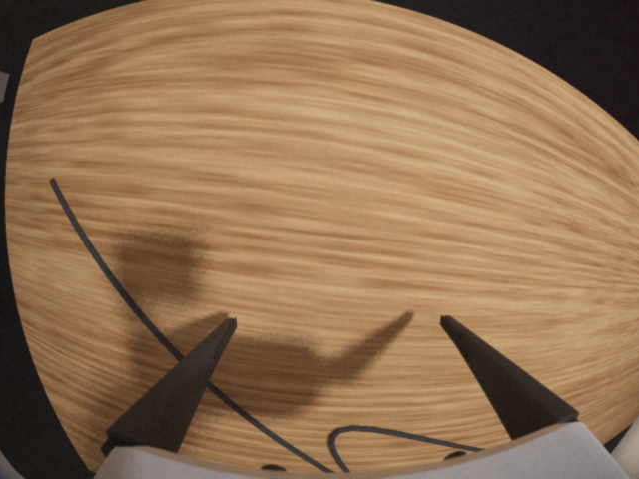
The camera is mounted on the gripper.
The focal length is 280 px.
**depth from camera for pixel x=535, y=43
[A] 308 cm [B] 64 cm [C] 672 cm [D] 141 cm**
[B] 64 cm

**I need to know: is pixel x=44, y=297 nearer the camera than pixel x=577, y=368 is?
[A] No [B] Yes**
[B] Yes

**Work out how far pixel x=535, y=264 is from the camera's viewpoint.
[A] 30 cm [B] 15 cm**
[B] 15 cm

